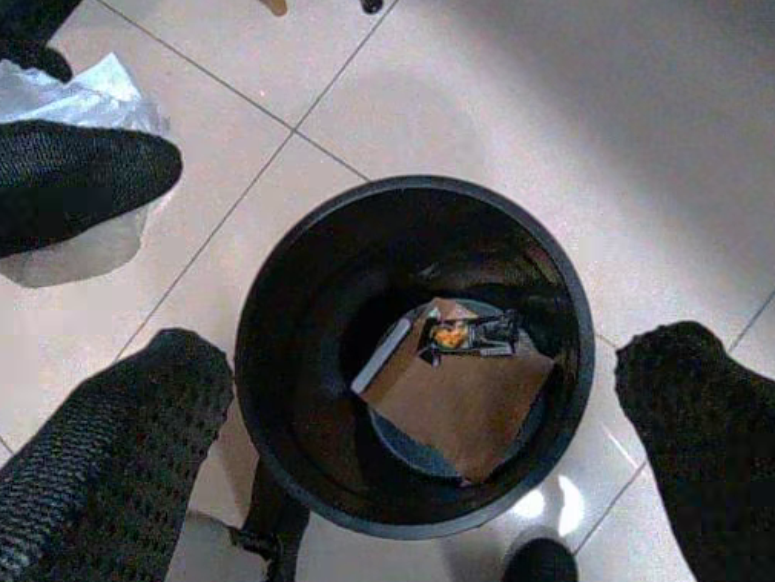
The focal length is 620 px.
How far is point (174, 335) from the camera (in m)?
0.098
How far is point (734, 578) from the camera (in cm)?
7.5
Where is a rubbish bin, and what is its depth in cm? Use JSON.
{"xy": [387, 240], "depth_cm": 52.2}
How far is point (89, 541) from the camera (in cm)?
6.3
